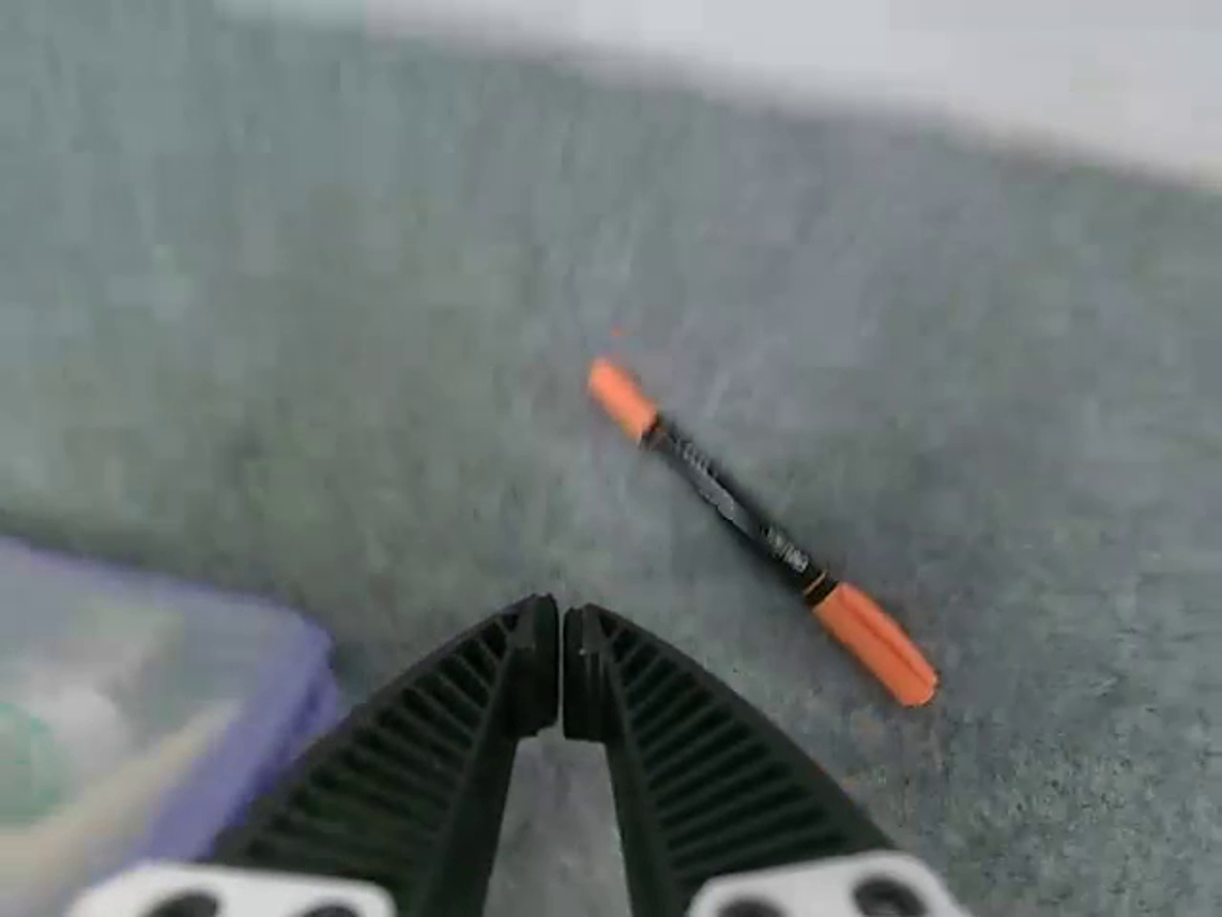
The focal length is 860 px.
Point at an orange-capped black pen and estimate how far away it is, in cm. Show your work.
Position in the image: (764, 533)
Opposite edges: (594, 362), (933, 698)
Size in pixels = sqrt((933 - 594)**2 + (698 - 362)**2) = 477 px
Real size ~ 13.8 cm
Depth = focal length * real size / size in pixels = 860 * 13.8 / 477 = 24.9 cm
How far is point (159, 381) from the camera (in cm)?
25.2
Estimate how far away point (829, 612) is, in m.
0.25
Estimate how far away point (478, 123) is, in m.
0.29
